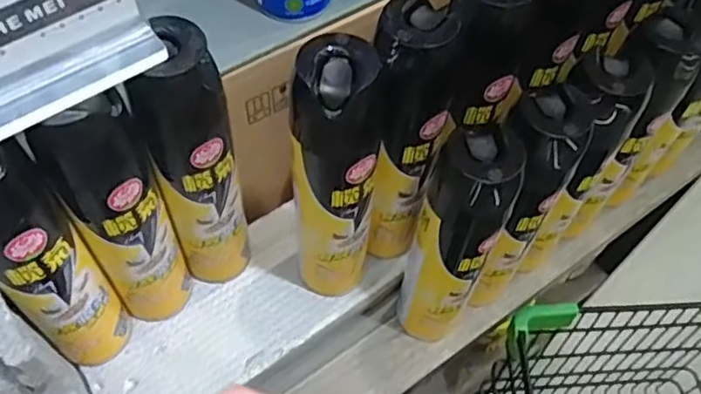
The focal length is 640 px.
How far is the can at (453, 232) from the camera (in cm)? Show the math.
Endpoints: (499, 124), (420, 338)
Physical size ≈ 19.2 cm
Size in pixels = √((499 − 420)² + (338 − 124)²) = 228 px
Depth = focal length × physical size ÷ size in pixels = 640 × 19.2 ÷ 228 = 53.9 cm
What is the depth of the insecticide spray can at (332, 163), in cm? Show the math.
Endpoints: (337, 33), (337, 295)
Physical size ≈ 21.0 cm
Size in pixels = 295 − 33 = 262 px
Depth = focal length × physical size ÷ size in pixels = 640 × 21.0 ÷ 262 = 51.3 cm
